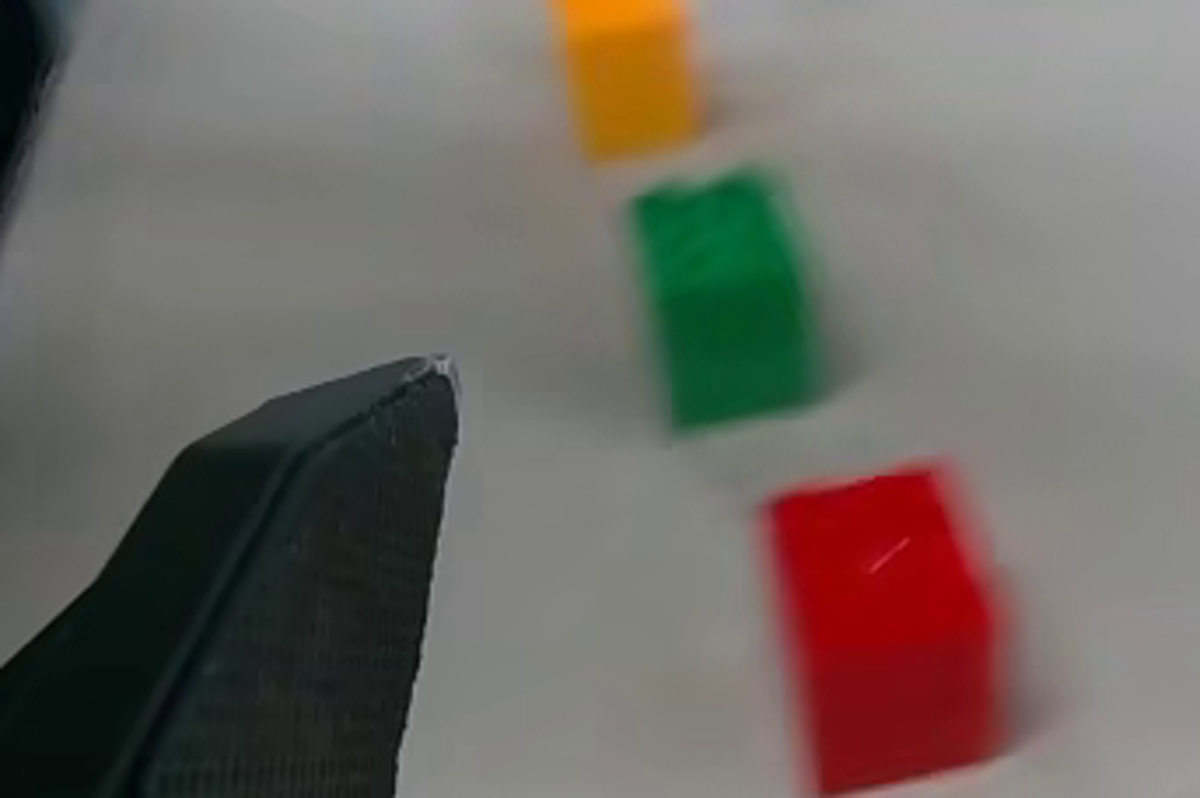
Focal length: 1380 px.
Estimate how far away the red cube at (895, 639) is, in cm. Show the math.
True span ≈ 4.2 cm
Endpoints: (867, 480), (919, 773)
Apparent span = √((919 − 867)² + (773 − 480)²) = 298 px
Distance = focal length × true span / apparent span = 1380 × 4.2 / 298 = 19.4 cm
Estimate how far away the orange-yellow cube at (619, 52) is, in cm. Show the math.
True span ≈ 2.8 cm
Endpoints: (563, 62), (691, 41)
Apparent span = √((691 − 563)² + (62 − 41)²) = 130 px
Distance = focal length × true span / apparent span = 1380 × 2.8 / 130 = 29.7 cm
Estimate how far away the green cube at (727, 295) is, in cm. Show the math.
True span ≈ 4.3 cm
Endpoints: (705, 185), (751, 415)
Apparent span = √((751 − 705)² + (415 − 185)²) = 235 px
Distance = focal length × true span / apparent span = 1380 × 4.3 / 235 = 25.3 cm
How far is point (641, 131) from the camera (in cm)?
31.8
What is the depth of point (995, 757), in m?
0.201
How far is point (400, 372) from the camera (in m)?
0.094
